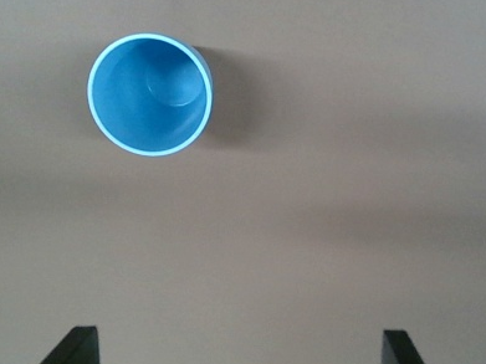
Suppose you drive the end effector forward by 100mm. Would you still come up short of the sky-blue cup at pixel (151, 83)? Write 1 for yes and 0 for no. 1
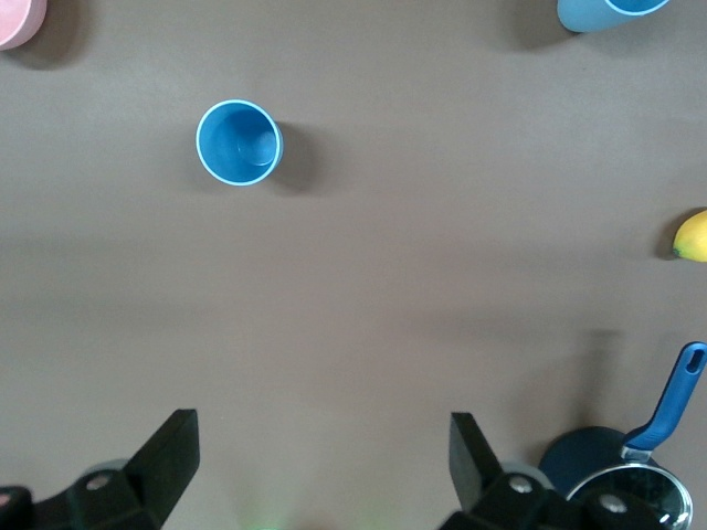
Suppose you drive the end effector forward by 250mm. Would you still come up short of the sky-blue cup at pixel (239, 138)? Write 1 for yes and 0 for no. 1
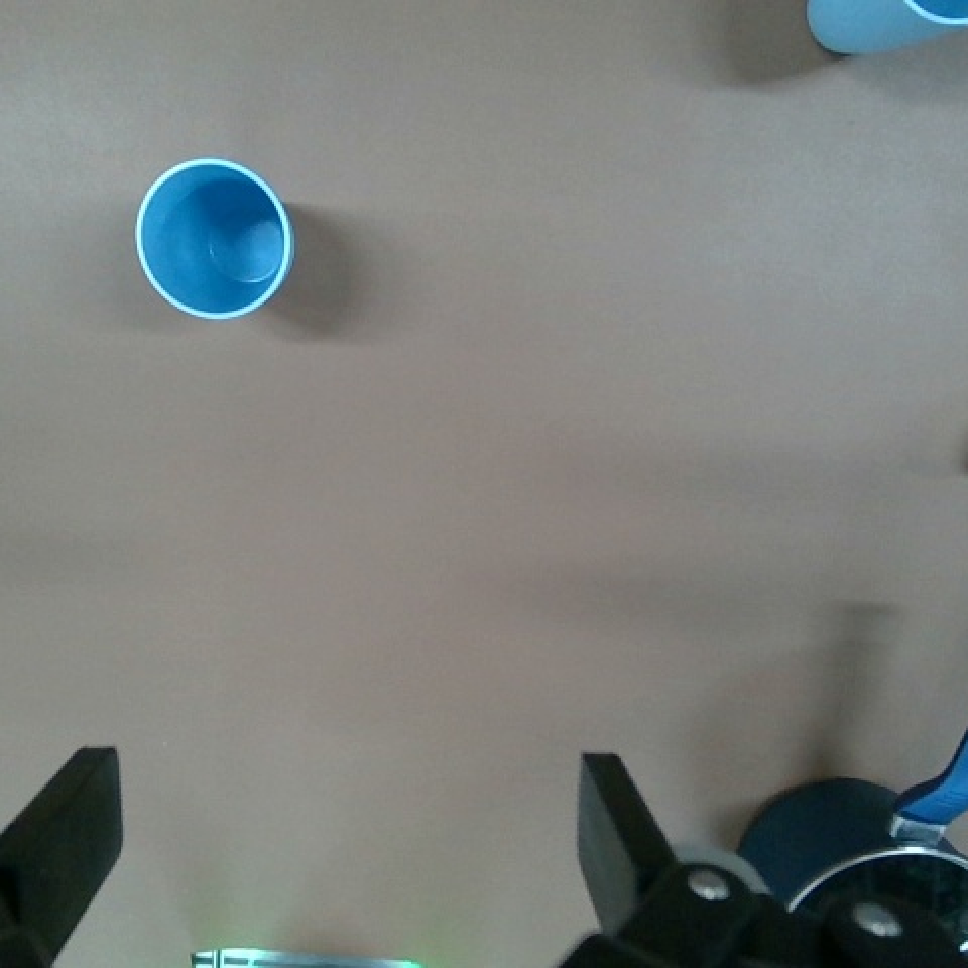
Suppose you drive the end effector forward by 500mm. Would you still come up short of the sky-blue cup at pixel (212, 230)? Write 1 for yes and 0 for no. 0
